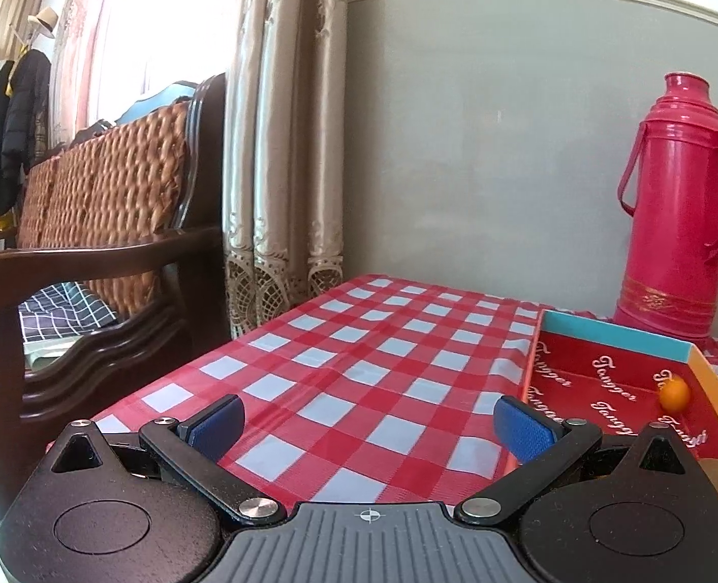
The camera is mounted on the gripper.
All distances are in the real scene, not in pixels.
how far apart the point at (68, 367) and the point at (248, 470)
49.2 cm.
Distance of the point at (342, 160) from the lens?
61.1 cm.
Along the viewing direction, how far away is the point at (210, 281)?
68.0 cm.
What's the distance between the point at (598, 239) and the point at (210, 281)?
67.2 cm.
